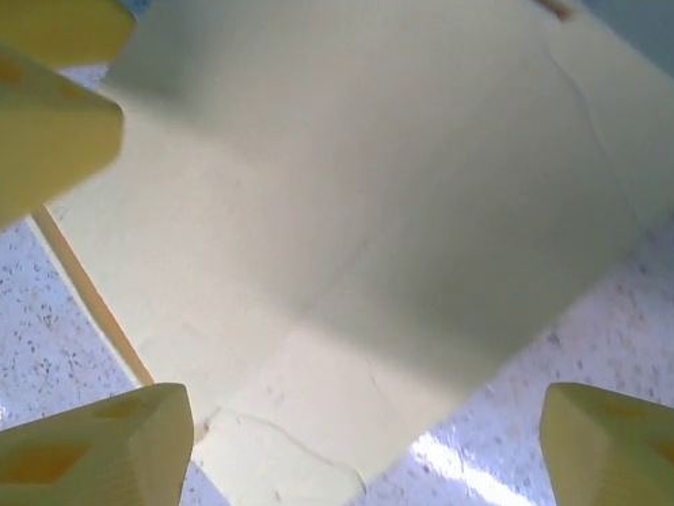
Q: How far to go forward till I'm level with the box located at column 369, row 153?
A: 5.1 cm
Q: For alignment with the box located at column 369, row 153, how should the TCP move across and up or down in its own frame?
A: 0.1 cm right, 2.9 cm up
